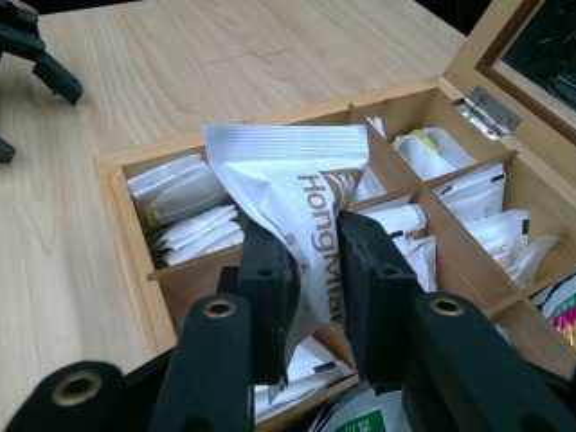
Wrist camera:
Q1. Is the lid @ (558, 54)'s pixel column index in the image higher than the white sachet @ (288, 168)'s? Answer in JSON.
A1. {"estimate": "yes"}

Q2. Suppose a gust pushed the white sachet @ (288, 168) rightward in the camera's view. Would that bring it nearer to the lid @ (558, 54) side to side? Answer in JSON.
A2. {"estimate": "yes"}

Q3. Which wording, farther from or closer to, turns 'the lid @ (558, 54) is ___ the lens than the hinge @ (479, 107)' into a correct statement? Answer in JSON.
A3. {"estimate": "farther from"}

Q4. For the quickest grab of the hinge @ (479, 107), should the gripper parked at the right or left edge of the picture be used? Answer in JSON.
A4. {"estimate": "right"}

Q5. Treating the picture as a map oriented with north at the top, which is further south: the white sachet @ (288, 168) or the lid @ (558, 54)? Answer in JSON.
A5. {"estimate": "the white sachet"}

